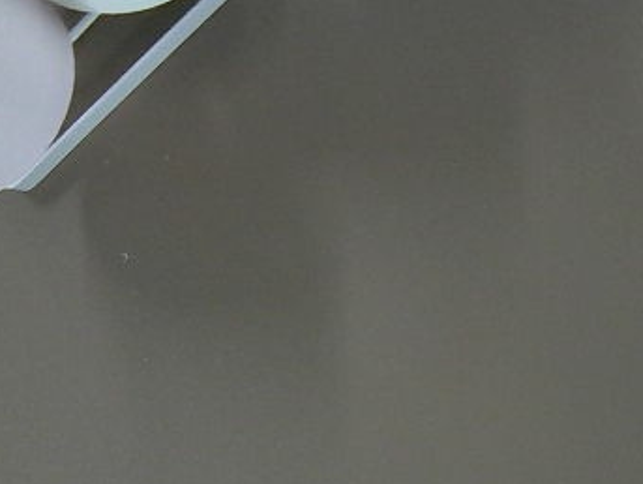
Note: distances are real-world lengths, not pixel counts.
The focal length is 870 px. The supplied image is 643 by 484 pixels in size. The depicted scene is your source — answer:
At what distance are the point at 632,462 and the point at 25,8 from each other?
0.869 ft

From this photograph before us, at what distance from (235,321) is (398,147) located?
95 millimetres

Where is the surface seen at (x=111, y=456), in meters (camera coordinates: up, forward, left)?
(-0.086, 0.356, 0.084)

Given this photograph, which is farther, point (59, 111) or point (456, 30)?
point (456, 30)

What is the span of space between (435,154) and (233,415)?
13.1 centimetres

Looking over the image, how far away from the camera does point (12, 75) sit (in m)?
0.251

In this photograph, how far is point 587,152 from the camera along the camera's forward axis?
0.335m

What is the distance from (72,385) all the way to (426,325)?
14.4cm

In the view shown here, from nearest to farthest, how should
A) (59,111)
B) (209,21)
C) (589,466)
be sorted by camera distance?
(59,111) → (589,466) → (209,21)

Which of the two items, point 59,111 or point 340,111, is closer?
point 59,111

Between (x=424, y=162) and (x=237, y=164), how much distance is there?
0.243 feet

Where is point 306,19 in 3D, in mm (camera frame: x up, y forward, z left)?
(87, 350, 5)

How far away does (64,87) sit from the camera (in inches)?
10.52

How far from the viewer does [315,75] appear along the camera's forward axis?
13.75 inches

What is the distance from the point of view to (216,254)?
35.2 centimetres

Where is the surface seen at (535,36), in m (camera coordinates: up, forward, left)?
(0.080, 0.339, -0.083)

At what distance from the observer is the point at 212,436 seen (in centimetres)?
35.1

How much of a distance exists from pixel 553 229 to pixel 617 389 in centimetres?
6.8

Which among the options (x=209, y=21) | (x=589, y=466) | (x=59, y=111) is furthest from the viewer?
(x=209, y=21)

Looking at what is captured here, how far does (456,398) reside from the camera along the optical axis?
1.114 feet

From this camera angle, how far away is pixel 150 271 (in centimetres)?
35.5

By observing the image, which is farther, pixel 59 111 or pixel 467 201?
pixel 467 201

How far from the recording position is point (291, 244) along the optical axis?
349 millimetres
